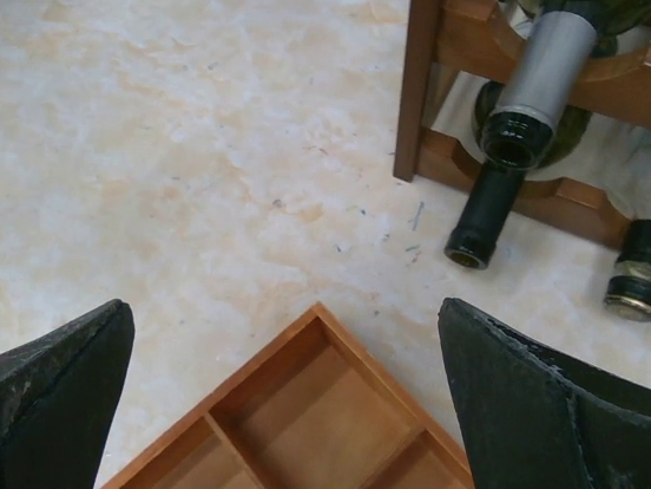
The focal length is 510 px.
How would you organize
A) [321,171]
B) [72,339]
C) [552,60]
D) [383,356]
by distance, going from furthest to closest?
[321,171] → [383,356] → [552,60] → [72,339]

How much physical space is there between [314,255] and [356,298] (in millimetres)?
43

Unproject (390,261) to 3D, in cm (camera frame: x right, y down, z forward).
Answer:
(4.5, 1.2, 35.8)

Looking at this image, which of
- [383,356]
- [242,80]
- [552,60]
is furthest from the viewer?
[242,80]

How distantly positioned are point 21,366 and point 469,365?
0.10 meters

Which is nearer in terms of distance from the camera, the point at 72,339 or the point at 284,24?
the point at 72,339

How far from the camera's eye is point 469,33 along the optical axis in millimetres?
253

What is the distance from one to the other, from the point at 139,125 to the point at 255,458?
11.07 inches

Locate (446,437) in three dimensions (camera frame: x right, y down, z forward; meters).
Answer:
(0.062, 0.099, 0.266)

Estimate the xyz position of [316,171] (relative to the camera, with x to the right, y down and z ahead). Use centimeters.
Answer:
(-0.7, -5.6, 39.2)

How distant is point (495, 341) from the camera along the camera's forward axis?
112 mm

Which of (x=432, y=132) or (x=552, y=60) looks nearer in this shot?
(x=552, y=60)

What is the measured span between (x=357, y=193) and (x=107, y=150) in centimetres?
21.1

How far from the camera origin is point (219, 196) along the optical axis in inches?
15.29

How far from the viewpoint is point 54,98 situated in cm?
44.2

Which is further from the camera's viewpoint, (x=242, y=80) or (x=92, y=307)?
(x=242, y=80)

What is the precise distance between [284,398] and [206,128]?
0.23 metres

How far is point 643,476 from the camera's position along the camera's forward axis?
65mm

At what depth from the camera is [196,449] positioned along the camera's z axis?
310 millimetres

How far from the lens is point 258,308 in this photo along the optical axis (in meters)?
0.35

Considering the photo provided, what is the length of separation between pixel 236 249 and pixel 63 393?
27.0 centimetres

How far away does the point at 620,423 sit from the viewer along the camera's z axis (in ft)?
0.23

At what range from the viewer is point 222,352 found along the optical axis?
0.34 m
